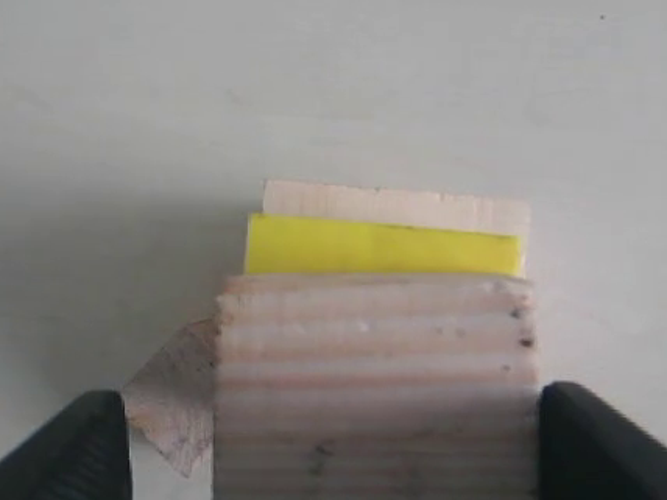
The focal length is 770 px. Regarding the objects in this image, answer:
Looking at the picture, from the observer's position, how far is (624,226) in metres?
0.302

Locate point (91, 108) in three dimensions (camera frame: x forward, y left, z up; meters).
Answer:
(0.334, 0.106, 0.062)

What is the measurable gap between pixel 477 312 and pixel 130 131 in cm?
24.8

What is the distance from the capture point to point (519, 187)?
0.308 meters

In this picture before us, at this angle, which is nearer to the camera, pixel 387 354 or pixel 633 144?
pixel 387 354

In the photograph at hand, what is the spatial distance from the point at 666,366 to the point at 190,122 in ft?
0.704

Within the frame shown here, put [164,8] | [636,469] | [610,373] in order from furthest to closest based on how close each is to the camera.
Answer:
[164,8] > [610,373] > [636,469]

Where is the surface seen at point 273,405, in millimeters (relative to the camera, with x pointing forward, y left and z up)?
(121, 9, -24)

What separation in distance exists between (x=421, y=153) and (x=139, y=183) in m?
0.121

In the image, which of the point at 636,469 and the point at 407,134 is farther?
the point at 407,134

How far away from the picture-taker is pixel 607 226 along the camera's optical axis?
11.94 inches

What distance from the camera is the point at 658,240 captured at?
0.986 feet

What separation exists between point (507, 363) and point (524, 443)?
0.46 inches

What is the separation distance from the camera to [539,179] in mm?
307

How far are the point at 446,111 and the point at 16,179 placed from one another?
18.9 cm

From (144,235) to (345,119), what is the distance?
9.9cm

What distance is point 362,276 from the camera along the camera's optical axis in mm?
124

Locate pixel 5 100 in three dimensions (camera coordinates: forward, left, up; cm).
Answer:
(34.0, 14.6, 6.7)

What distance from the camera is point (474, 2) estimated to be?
0.314 meters

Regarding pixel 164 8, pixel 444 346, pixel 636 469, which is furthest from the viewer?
pixel 164 8

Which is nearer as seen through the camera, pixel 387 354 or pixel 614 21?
pixel 387 354

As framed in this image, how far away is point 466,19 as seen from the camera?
1.030 feet

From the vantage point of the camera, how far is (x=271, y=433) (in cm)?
12.1
